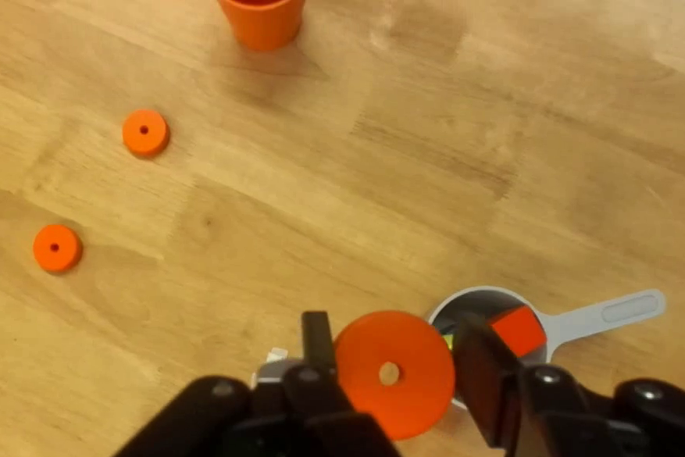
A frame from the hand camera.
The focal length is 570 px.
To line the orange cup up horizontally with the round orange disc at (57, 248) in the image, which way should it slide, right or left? left
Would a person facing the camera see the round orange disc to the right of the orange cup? yes
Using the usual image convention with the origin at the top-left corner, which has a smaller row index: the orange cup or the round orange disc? the orange cup
